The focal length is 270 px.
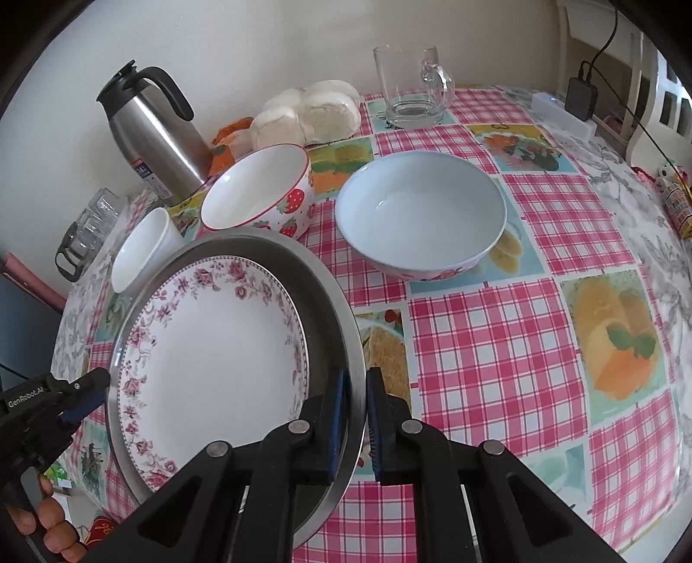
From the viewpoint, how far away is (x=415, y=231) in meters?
0.18

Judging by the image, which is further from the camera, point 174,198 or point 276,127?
point 174,198

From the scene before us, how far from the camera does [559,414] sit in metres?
0.13

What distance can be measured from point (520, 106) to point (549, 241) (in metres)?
0.30

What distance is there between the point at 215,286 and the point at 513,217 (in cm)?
25.7

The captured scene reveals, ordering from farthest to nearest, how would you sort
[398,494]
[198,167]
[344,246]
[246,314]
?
[198,167] → [344,246] → [246,314] → [398,494]

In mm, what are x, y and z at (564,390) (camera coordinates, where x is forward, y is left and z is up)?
(131, -146, -58)

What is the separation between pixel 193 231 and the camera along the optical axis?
30.5 cm

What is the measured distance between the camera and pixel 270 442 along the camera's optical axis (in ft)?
0.23

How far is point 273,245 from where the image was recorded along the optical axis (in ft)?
0.54

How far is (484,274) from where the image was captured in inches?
7.18

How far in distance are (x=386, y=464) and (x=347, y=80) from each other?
0.56 metres

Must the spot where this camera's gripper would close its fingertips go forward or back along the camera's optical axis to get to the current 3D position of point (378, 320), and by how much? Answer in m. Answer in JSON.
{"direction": "forward", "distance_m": 0.061}

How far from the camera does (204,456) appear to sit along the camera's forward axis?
61mm

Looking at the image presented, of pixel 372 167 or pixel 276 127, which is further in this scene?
pixel 276 127

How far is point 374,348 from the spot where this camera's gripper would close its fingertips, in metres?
0.06

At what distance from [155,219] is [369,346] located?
30.5cm

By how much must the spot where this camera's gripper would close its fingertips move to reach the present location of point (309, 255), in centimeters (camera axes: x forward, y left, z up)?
(2.4, 2.5, 6.6)

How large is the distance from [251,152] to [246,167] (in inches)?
4.98

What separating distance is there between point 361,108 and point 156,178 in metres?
0.35

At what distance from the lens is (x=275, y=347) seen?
163 mm

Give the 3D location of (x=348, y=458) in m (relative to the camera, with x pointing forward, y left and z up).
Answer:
(0.102, 0.001, -0.066)

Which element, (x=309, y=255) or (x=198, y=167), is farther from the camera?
(x=198, y=167)

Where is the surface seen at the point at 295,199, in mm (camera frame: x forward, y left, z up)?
(192, 43, 82)

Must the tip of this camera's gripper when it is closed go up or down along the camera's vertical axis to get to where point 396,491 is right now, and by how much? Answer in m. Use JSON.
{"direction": "down", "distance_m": 0.081}

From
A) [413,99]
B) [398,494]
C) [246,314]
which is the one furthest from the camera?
[413,99]

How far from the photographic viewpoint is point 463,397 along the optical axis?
0.499 ft
